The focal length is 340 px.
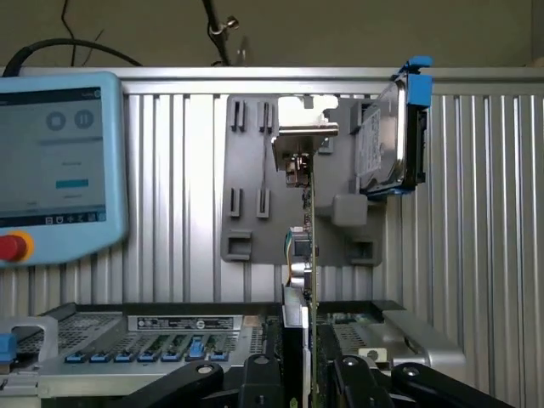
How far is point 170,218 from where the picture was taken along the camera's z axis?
43.4 cm

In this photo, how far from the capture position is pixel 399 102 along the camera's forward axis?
291 millimetres

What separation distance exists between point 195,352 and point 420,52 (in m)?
1.391

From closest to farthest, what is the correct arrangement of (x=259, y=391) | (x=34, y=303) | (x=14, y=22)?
(x=259, y=391)
(x=34, y=303)
(x=14, y=22)

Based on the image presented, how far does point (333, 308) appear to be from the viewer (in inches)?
16.32

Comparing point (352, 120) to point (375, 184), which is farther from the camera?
point (352, 120)

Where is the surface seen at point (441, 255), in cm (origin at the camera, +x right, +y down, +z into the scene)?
(22.5, 6.3, 43.9)

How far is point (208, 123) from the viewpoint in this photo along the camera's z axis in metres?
0.440

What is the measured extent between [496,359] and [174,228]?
458 millimetres

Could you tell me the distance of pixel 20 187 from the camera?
15.78 inches

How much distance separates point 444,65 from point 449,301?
116.6 centimetres

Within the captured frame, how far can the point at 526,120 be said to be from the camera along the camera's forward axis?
0.447 meters

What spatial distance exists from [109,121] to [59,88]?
0.249 feet

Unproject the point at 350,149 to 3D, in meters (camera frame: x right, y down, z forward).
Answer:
(0.103, -0.076, 0.434)

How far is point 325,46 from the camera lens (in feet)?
4.207

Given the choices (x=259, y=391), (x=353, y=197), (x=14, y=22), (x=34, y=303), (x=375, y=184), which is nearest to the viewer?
(x=259, y=391)

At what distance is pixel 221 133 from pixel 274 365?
378 millimetres

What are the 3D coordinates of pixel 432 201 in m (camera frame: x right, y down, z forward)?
(0.213, -0.008, 0.441)

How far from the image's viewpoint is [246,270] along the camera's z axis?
435mm

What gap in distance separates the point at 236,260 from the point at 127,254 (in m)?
0.141

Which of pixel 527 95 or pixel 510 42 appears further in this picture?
pixel 510 42

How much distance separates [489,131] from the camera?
445 millimetres

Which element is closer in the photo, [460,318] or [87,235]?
[87,235]
